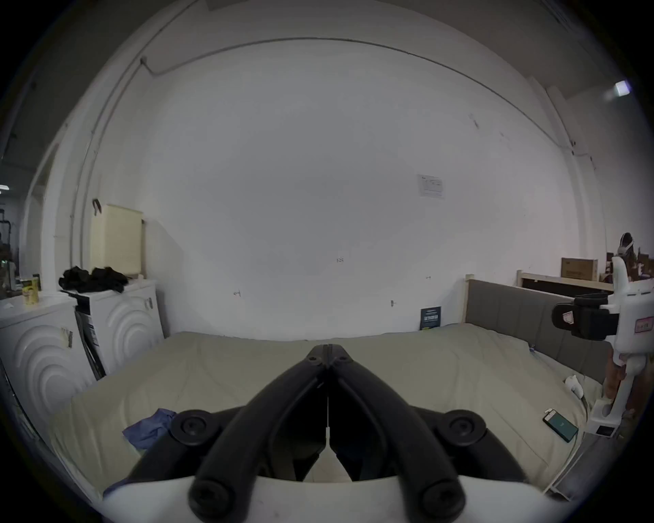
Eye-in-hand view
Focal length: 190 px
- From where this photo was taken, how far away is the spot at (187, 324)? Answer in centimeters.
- 111.0 cm.
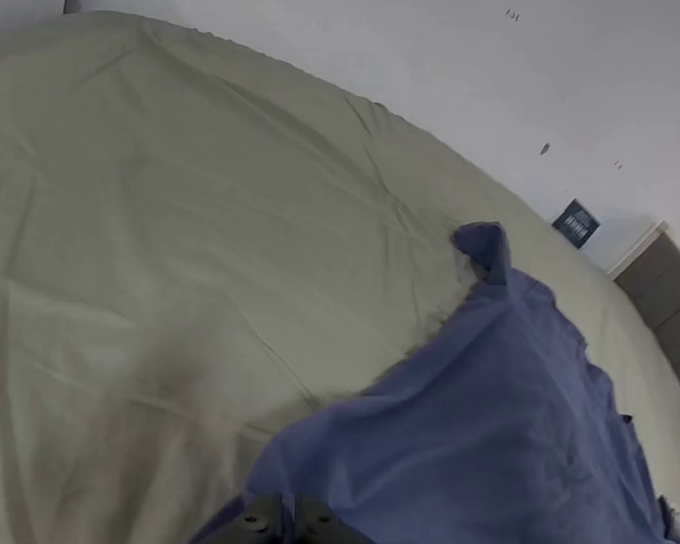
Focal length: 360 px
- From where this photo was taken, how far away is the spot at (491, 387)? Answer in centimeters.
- 29.9 cm.
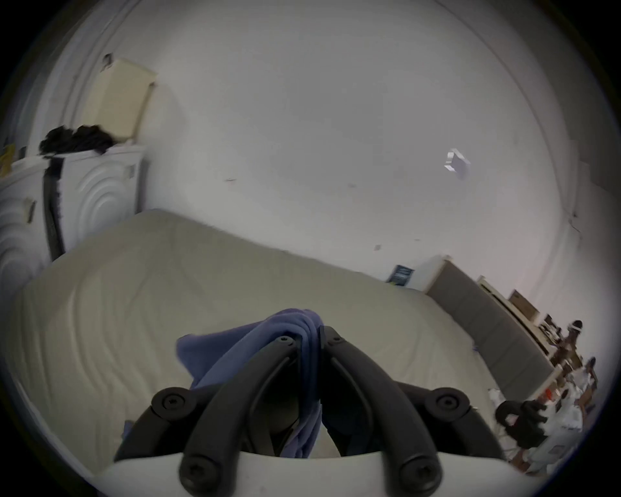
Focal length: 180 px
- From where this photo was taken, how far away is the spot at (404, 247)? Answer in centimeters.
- 116.6 cm.
